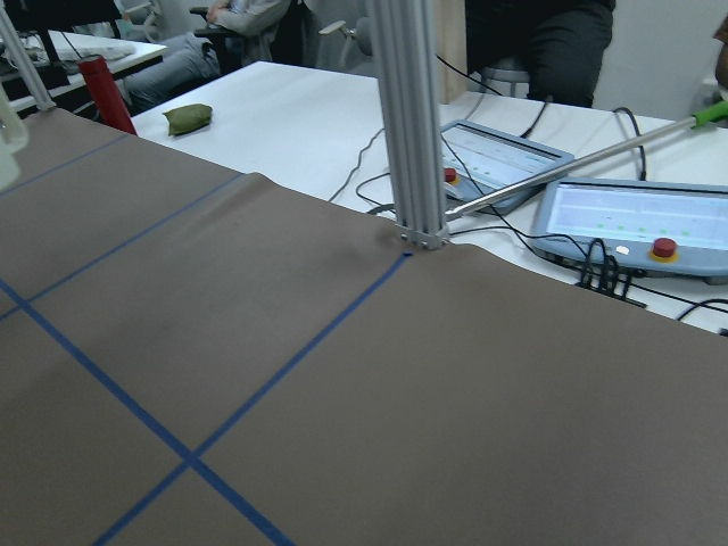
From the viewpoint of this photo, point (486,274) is 24.4in away.
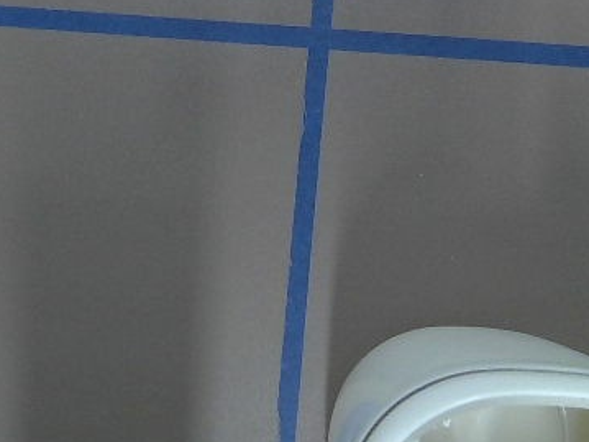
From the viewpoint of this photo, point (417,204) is 14.6in away.
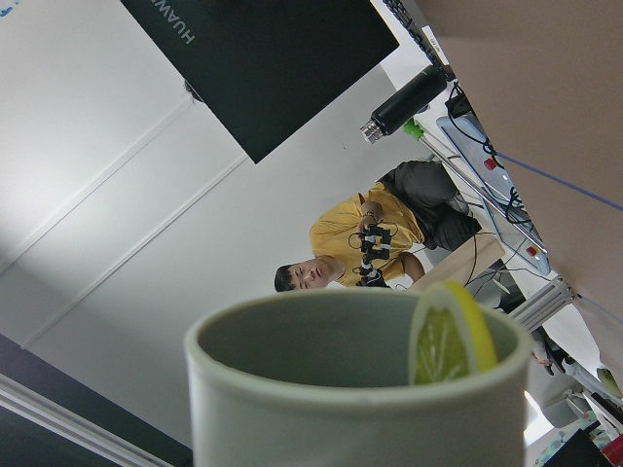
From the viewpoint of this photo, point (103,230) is 104.3in away.
